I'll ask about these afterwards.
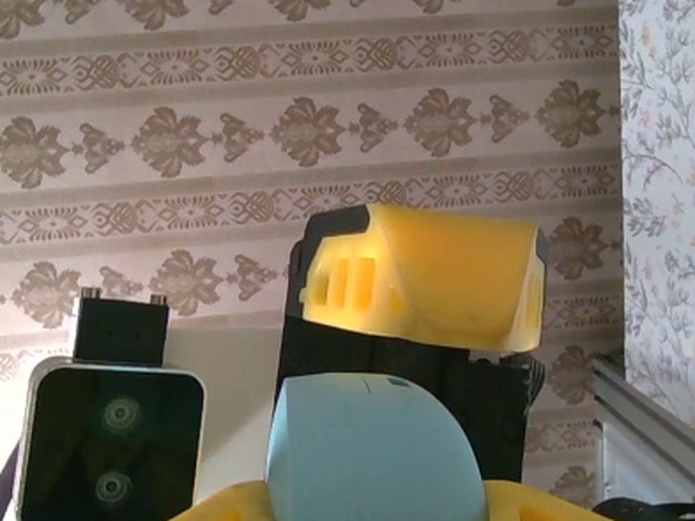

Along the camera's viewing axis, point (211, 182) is 0.693 m out.
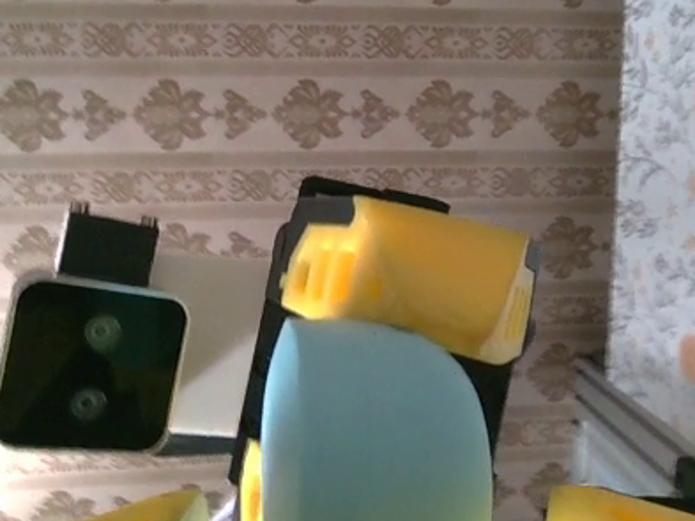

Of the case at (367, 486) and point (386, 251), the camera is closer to the case at (367, 486).
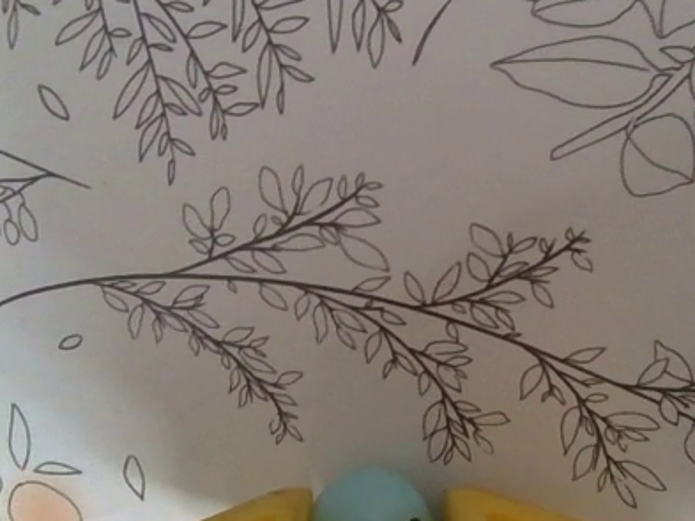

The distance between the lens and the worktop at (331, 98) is 0.085 m.
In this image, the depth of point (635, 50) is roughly 0.077 m.
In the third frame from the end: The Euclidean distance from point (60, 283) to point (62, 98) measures 0.182 m.
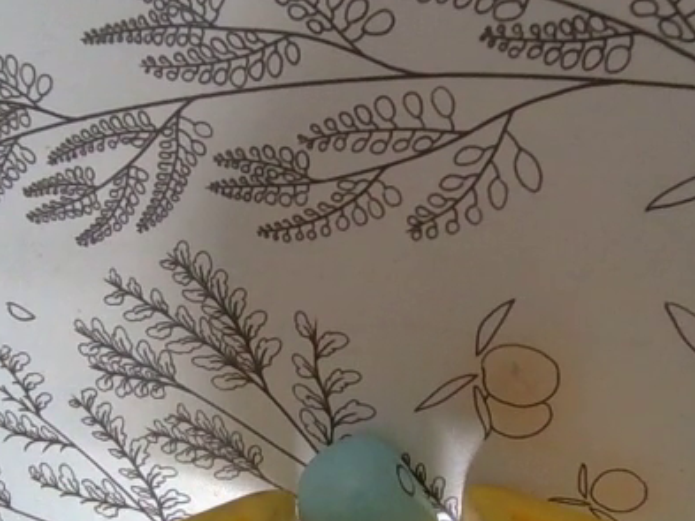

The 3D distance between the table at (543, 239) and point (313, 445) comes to 0.043 m.
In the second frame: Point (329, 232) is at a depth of 0.142 m.
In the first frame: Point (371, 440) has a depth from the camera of 0.084 m.
